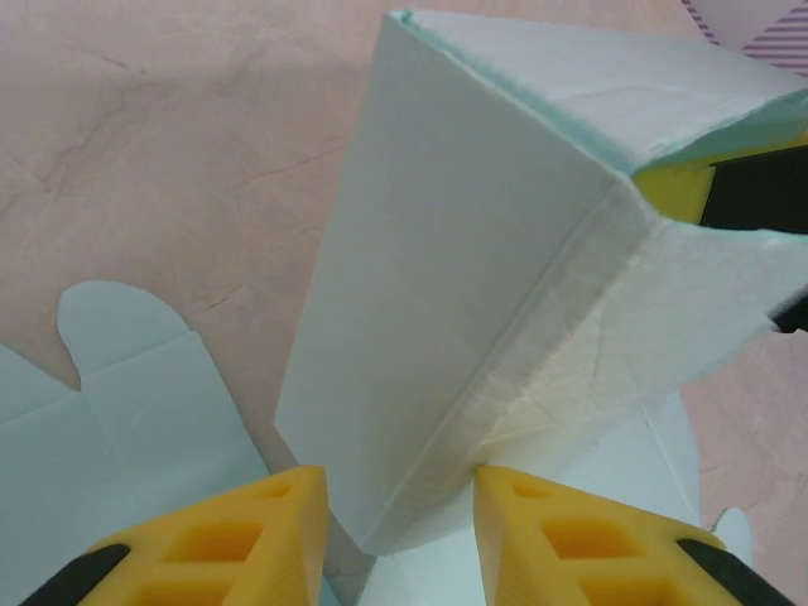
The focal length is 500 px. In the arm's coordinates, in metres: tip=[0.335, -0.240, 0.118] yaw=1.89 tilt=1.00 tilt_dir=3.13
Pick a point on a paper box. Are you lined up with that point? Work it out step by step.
Paper box: pixel (506, 296)
Going straight down, the gripper lands at: (386, 495)
Offset right in the image ≈ -0.005 m (measured in the arm's xy plane; from this camera angle, the point appears right of the landing spot)
Offset up in the image ≈ 0.021 m
Image right, in the arm's axes = (cos(yaw), sin(yaw)) = (cos(1.89), sin(1.89)) = (-0.314, 0.949)
Image up, in the arm's axes = (-sin(yaw), cos(yaw)) = (-0.949, -0.314)
Move = offset right × image right + offset up × image up = -0.005 × (-0.314, 0.949) + 0.021 × (-0.949, -0.314) = (-0.018, -0.011) m
New position = tip + move = (0.335, -0.240) + (-0.018, -0.011) = (0.317, -0.251) m
Length of the move = √((-0.018)² + (-0.011)²) = 0.021 m
Lined up (within 0.02 m)? 0.021 ≥ 0.02, so no
